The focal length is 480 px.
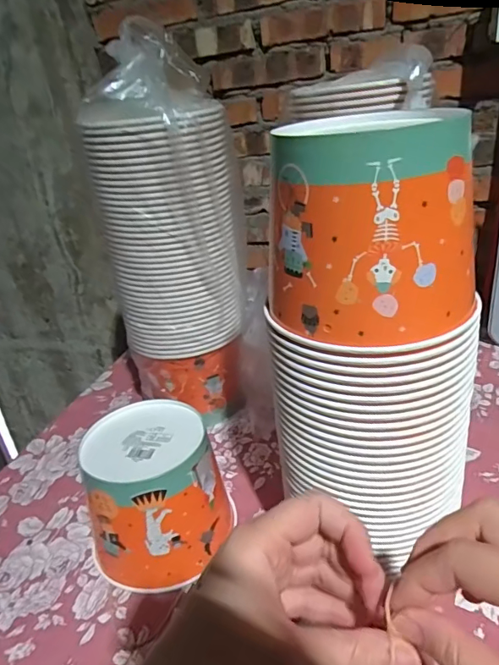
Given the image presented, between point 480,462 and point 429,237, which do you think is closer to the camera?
point 429,237

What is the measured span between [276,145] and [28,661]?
50.0 cm

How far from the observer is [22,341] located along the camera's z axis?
1.254m

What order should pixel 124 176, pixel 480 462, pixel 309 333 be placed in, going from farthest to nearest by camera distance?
1. pixel 480 462
2. pixel 124 176
3. pixel 309 333

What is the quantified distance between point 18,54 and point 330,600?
3.363 ft

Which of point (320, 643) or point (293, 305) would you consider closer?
point (320, 643)

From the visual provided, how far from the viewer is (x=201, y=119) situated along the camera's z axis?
526 mm

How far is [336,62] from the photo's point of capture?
0.884 m

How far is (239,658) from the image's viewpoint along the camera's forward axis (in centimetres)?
21.3

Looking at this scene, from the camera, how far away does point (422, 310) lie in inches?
12.25

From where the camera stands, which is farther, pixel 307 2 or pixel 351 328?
pixel 307 2

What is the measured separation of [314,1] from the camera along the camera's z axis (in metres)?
0.844

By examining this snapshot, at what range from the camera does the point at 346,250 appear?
11.83 inches

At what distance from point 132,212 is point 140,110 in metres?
0.110

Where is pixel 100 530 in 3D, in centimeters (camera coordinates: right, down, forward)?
(-14.9, 19.7, 47.8)

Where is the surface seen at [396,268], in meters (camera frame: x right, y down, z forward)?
(0.091, -0.040, 0.298)

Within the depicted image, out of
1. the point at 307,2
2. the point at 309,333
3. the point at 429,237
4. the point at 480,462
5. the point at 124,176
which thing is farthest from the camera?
the point at 307,2

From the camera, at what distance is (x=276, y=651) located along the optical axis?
213mm

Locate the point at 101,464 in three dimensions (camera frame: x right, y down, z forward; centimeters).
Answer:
(-14.9, 13.2, 48.0)

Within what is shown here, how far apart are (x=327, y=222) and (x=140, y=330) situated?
0.394 m

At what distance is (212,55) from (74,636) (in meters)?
0.961

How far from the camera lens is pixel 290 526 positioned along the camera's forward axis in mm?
242

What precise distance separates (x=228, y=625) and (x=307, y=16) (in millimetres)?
947
